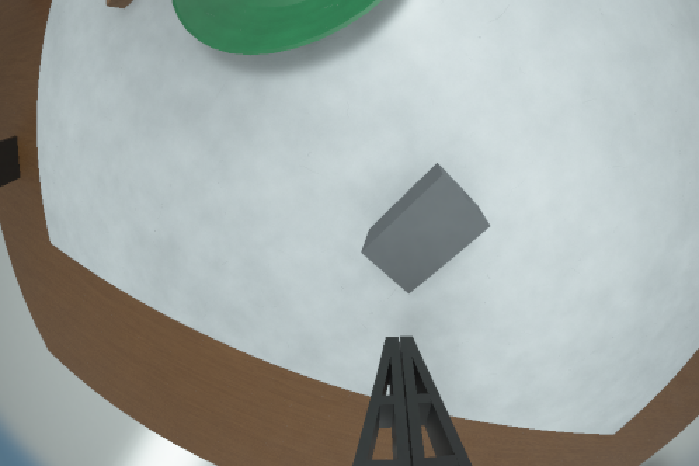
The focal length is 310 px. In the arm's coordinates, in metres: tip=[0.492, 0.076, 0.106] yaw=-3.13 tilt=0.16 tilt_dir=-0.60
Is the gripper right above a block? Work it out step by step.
Block: at (424, 229)
Where the gripper would land: (405, 246)
Error right in the picture ≈ 0.011 m
Error up in the picture ≈ 0.012 m
Picture right, in the arm's axes = (cos(yaw), sin(yaw)) = (cos(-3.13), sin(-3.13)) = (-1.000, -0.012)
Picture up, in the arm's axes = (-sin(yaw), cos(yaw)) = (0.012, -1.000)
Move = error right * picture right + error up * picture up = 0.011 * (-1.000, -0.012) + 0.012 * (0.012, -1.000) = (-0.011, -0.012) m
Goal = tip + move = (0.492, 0.076) + (-0.011, -0.012) = (0.481, 0.064) m
Length of the move = sqrt((-0.011)^2 + (-0.012)^2) = 0.016 m
Lined up (within 0.02 m)? 0.016 < 0.02, so yes
